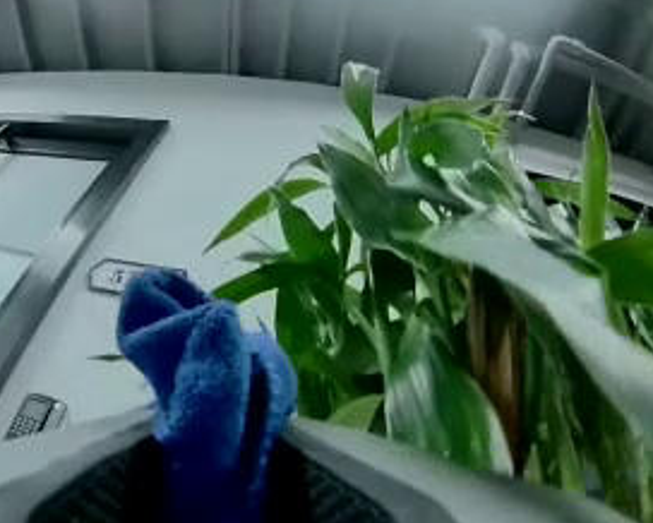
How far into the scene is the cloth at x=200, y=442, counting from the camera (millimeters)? 81mm
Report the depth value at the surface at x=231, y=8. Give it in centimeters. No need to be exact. 162cm
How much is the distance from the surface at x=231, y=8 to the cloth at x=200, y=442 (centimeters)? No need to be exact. 212cm
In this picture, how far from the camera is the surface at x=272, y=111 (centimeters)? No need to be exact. 159cm
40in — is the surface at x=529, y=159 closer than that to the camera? Nope
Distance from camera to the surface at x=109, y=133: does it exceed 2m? Nope
